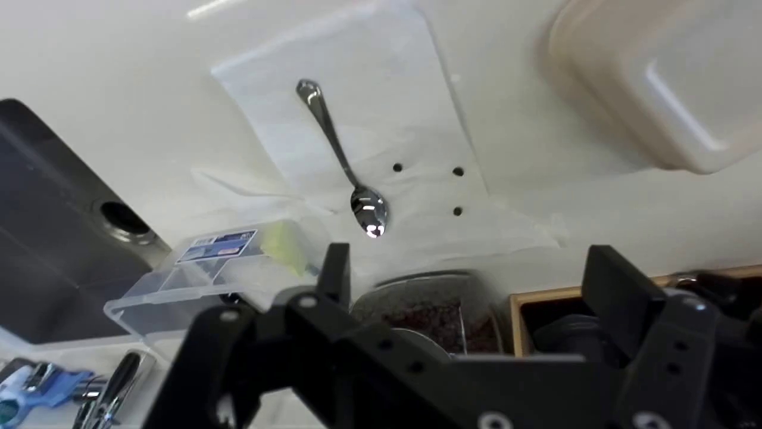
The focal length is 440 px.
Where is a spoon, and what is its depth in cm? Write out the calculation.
Pixel: (366, 200)
Opposite edges: (309, 80), (382, 234)
Size in pixels = √((382 - 309)² + (234 - 80)²) = 170 px
Actual size ≈ 16.3 cm
Depth = focal length × actual size / size in pixels = 440 × 16.3 / 170 = 42.2 cm
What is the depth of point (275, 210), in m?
0.465
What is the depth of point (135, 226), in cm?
83.7
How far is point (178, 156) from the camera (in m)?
0.438
